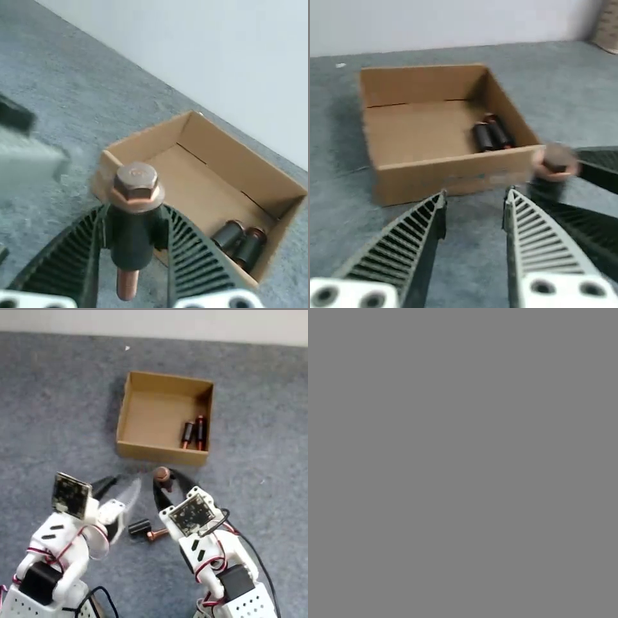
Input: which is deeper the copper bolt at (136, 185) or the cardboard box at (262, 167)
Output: The cardboard box
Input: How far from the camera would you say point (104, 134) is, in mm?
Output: 341 mm
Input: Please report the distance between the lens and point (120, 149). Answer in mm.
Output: 261 mm
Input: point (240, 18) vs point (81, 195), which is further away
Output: Point (240, 18)
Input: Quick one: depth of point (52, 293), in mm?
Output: 76 mm
